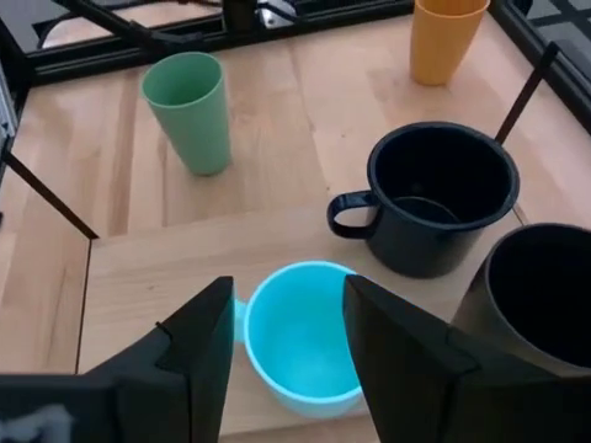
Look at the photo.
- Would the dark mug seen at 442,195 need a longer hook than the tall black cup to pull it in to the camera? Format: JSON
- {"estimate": "yes"}
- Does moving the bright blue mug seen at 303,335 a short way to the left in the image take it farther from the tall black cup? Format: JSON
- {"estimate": "yes"}
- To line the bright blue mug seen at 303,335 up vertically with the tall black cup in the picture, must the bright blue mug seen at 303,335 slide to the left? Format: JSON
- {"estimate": "no"}
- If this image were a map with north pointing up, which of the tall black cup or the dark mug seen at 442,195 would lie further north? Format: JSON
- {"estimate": "the dark mug"}
